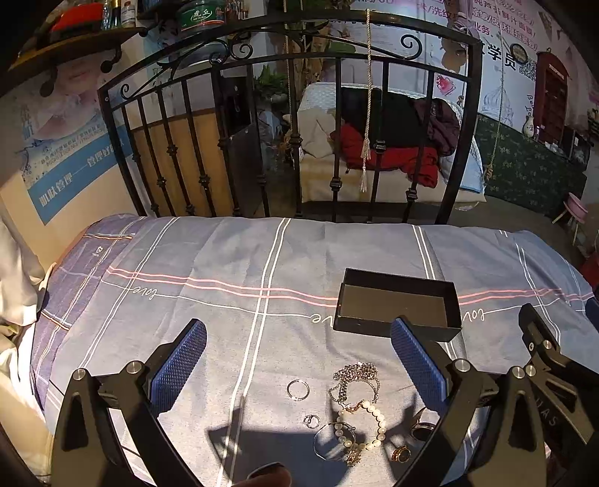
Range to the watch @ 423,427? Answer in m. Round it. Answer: about 0.19m
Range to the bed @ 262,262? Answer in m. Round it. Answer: about 0.43m
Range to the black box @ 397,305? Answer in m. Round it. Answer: about 0.36m
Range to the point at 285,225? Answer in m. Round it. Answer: about 0.51m
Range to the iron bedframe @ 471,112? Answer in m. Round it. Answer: about 0.37m
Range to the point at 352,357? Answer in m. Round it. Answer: about 0.30m
